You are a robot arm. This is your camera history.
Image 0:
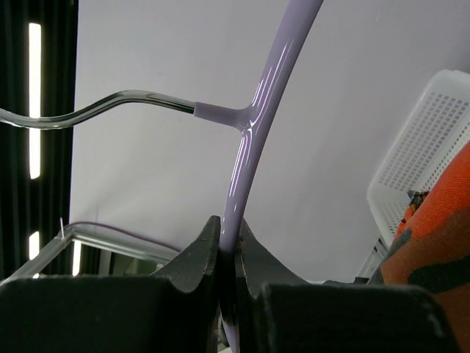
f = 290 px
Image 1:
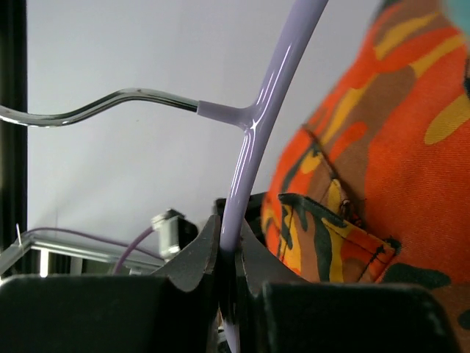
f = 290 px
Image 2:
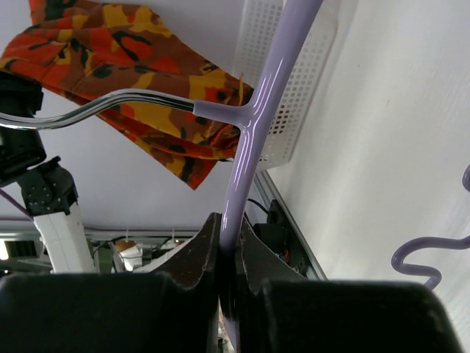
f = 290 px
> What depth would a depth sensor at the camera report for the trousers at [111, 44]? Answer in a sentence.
Its depth is about 19.0in.
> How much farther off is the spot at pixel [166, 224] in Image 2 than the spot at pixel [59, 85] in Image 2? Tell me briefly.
Roughly 18.9in.
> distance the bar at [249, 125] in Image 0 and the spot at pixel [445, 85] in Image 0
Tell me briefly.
27.6in or so.
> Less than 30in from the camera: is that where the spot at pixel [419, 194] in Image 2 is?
Yes.
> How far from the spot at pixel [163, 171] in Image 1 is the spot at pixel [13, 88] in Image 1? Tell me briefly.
Looks like 85.0in.
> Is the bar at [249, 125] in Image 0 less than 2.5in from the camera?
No.
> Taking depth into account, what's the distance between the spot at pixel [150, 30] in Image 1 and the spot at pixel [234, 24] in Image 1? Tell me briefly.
approx 8.0in
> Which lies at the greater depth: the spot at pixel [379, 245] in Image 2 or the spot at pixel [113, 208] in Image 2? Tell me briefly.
the spot at pixel [113, 208] in Image 2
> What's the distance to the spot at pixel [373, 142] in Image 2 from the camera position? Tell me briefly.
Estimated at 14.0in.
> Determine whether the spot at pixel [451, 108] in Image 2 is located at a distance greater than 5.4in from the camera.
Yes.
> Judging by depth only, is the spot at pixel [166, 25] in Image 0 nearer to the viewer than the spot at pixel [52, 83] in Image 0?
Yes.
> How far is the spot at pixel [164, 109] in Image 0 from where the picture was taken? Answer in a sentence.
Its depth is about 29.0in.
